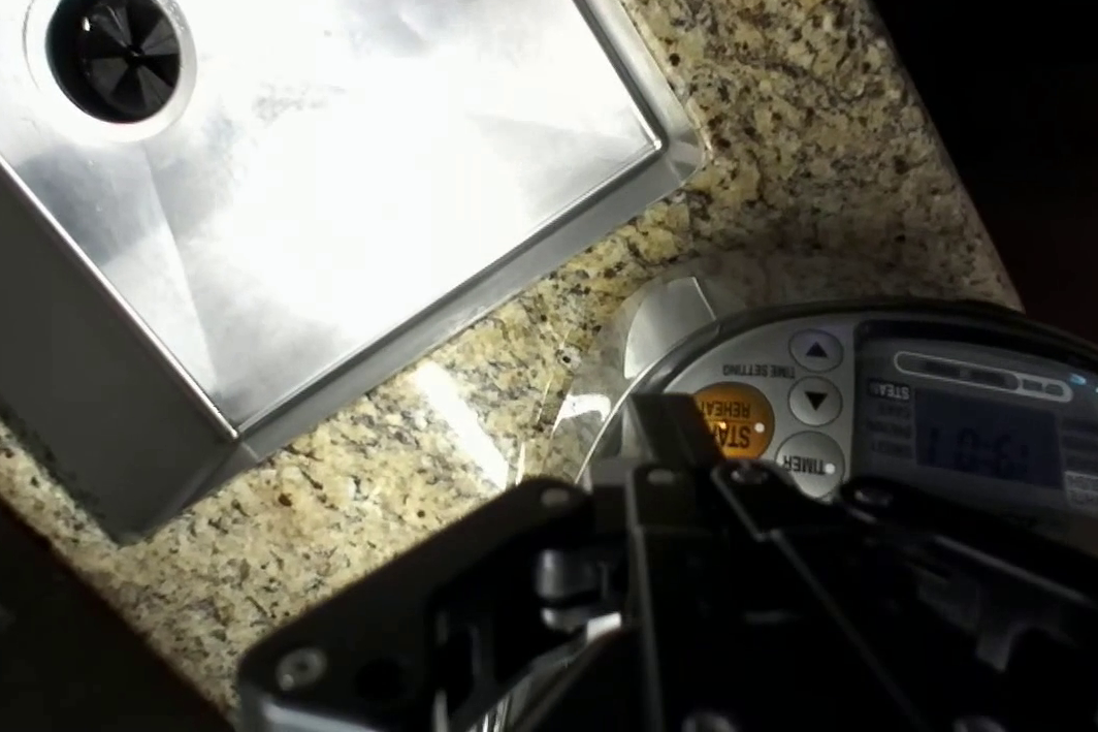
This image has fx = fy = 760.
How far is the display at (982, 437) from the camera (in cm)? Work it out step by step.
Physical size ≈ 4.3 cm
Edge pixels: (916, 425), (1059, 451)
Size in pixels = √((1059 − 916)² + (451 − 425)²) = 145 px
Depth = focal length × physical size ÷ size in pixels = 760 × 4.3 ÷ 145 = 22.5 cm
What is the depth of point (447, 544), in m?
0.108
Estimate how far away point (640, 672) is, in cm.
8.1
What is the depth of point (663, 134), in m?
0.491
